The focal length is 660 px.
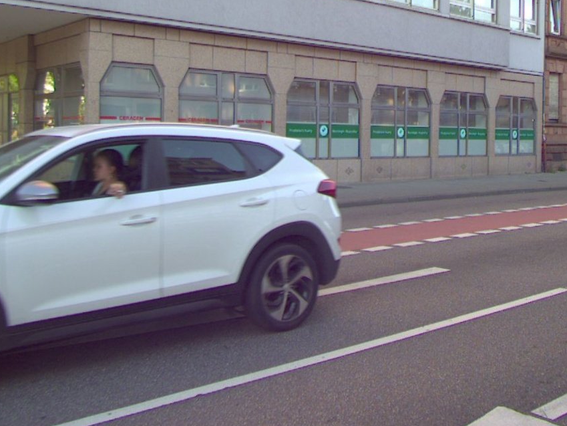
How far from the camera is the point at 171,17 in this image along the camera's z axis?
15.8 meters

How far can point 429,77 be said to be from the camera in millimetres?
22125

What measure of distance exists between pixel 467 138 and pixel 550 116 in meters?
5.89

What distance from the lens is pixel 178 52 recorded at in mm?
16327

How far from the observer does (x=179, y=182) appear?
4.98 meters

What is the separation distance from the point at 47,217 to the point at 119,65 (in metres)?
11.9

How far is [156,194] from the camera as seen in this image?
485 cm

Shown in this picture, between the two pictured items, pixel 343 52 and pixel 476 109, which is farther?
pixel 476 109

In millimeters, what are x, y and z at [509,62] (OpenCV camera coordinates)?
(8634, -5501, 24411)

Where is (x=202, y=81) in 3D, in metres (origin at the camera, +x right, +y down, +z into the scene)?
(-2.09, -3.27, 16.98)

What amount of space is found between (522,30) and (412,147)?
765cm

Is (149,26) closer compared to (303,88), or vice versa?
(149,26)

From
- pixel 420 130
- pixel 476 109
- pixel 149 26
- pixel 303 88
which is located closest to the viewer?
pixel 149 26

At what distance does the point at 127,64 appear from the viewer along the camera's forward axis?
51.4ft

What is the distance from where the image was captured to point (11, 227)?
4.22 metres

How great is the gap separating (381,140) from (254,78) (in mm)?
5219

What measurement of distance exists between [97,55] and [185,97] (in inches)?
97.8

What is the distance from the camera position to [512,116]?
1006 inches

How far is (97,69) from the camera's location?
15134 mm

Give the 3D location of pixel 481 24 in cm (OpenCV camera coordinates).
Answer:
(718, -653, 2307)

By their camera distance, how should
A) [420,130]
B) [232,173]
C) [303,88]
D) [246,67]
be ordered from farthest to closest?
[420,130]
[303,88]
[246,67]
[232,173]

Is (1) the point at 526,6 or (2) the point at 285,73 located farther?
(1) the point at 526,6

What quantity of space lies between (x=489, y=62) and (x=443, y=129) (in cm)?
321
